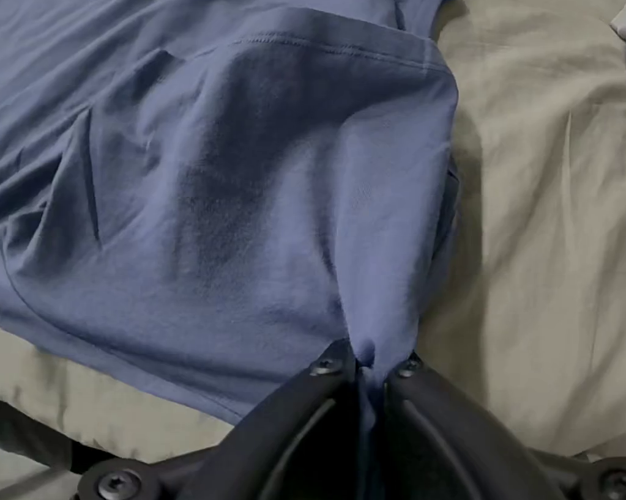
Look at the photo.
Question: Say the depth of the point at (476, 380). (in millimeters)
Answer: Somewhere near 137 millimeters.

Question: Give me the direct distance from the point at (175, 303) to the point at (428, 398). (in millimeters)
Answer: Roughly 108 millimeters.

Question: What is the Euclidean distance between the point at (123, 390) and the point at (502, 56)? (in millimeters)
Answer: Looks like 302 millimeters.

Question: i need the depth for the point at (484, 230)
(in millimeters)
Answer: It's 156 millimeters away.

Question: Along the viewing direction, how far away is the point at (327, 250)? (in millimeters)
Answer: The point at (327, 250) sits about 140 millimeters away.

Question: I want to know how far the point at (123, 390) is from the camera. (in millimeters)
Answer: It's about 140 millimeters away.

Question: Checking: how far is the point at (484, 230) from the point at (476, 380)? (in millimeters)
Answer: The distance is about 72 millimeters.

Question: Range to the point at (502, 56)? (in millimeters)
Answer: Its depth is about 192 millimeters.

